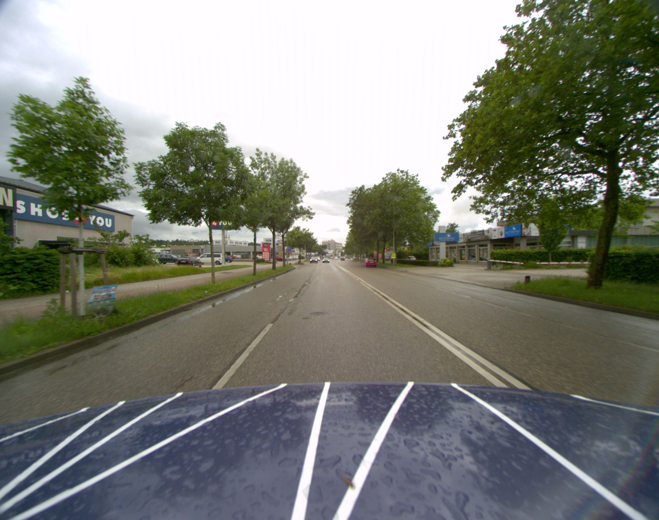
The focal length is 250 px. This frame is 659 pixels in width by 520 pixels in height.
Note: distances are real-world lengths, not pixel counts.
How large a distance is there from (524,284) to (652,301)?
4551 mm

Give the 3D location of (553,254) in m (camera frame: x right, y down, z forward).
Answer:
(21.55, -0.50, 23.85)

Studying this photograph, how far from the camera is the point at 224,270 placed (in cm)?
2658

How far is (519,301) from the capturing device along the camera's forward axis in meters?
9.44

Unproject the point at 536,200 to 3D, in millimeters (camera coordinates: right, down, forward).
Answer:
(10771, -3093, 12907)

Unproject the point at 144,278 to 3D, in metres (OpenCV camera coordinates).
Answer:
(-11.63, 1.15, 15.36)

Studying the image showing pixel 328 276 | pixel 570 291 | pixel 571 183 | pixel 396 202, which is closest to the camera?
pixel 570 291

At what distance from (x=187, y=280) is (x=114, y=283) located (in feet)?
13.2

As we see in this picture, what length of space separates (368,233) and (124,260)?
2968 cm

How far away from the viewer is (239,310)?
816 cm

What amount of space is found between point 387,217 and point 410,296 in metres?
28.7

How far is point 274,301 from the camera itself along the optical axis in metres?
9.63

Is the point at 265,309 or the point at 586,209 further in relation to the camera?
the point at 586,209

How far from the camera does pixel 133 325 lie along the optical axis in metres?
5.95

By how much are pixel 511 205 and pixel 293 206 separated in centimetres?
1857

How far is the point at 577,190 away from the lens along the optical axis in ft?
37.4

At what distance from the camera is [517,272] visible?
21.1m

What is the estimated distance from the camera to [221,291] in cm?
1142

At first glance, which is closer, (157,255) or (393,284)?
(393,284)

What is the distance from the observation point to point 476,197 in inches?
591

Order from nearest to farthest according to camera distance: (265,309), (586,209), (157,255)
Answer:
(265,309) → (586,209) → (157,255)

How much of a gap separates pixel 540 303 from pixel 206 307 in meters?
12.3
